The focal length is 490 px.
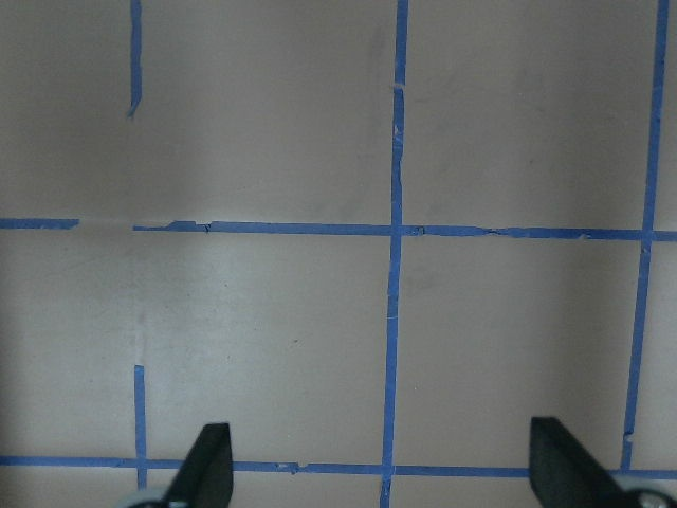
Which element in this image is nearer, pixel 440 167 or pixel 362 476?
pixel 440 167

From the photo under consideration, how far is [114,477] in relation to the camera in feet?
1.622

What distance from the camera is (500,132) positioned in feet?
1.499

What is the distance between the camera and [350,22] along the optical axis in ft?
1.470

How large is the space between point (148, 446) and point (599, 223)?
0.489 meters

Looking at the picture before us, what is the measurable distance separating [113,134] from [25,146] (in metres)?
0.085

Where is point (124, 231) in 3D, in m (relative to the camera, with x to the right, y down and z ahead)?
(-0.206, -0.022, 0.469)

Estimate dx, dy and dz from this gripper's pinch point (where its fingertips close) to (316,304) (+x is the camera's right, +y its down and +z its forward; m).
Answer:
(-0.035, -0.009, 0.315)

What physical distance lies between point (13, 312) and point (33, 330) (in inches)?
1.02

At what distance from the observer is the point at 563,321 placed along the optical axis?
1.557 feet

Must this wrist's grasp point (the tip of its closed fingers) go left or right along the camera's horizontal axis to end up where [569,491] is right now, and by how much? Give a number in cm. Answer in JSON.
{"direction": "right", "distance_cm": 4.4}

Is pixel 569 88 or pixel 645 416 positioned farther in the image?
pixel 645 416

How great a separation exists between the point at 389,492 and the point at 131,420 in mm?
267

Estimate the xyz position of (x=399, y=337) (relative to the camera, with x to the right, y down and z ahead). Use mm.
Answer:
(57, 81, 477)

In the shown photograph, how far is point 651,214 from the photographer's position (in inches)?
18.25

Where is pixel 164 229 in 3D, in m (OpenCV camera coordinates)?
(-0.168, -0.024, 0.469)

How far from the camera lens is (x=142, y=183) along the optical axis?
1.524ft

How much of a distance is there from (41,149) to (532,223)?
0.468m

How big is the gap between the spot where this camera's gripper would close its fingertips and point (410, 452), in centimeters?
36.2

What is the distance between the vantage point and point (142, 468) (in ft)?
1.618

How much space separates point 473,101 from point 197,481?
421 millimetres

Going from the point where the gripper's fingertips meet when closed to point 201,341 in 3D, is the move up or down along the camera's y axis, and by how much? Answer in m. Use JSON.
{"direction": "down", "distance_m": 0.027}

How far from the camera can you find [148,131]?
0.459 m

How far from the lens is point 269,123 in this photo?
1.501 ft

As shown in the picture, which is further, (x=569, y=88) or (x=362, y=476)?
(x=362, y=476)
